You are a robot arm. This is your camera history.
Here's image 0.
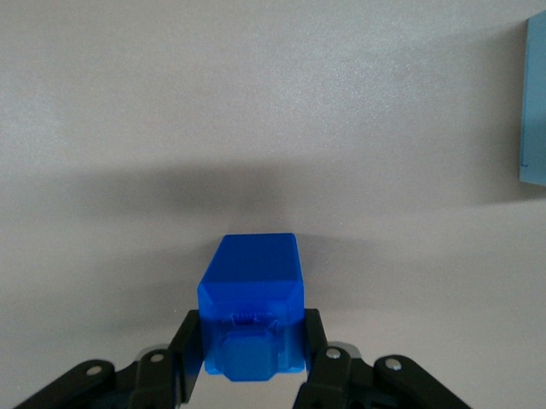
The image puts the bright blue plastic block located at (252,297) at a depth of 0.14 m.
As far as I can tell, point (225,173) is 0.19 m from the camera.
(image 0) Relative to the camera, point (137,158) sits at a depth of 0.19 m.
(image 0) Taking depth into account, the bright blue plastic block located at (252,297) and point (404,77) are 0.14 m apart.
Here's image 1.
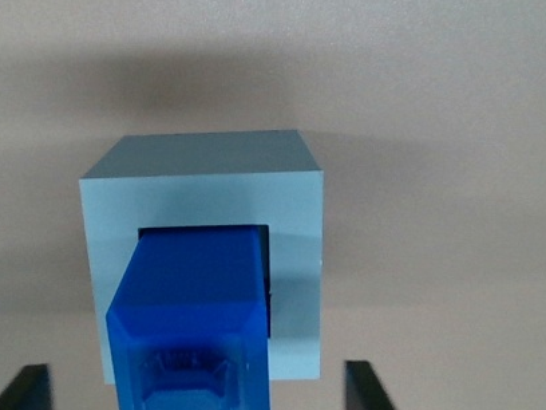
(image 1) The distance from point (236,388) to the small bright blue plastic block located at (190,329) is 0.02 m.
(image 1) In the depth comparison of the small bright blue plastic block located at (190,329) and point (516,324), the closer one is the small bright blue plastic block located at (190,329).
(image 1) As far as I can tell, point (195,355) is 0.14 m from the camera.
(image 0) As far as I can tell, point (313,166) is 0.19 m from the camera.
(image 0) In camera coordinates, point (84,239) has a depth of 0.20 m.
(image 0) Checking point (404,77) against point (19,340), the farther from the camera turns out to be point (19,340).
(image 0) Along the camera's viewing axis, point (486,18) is 0.18 m out.
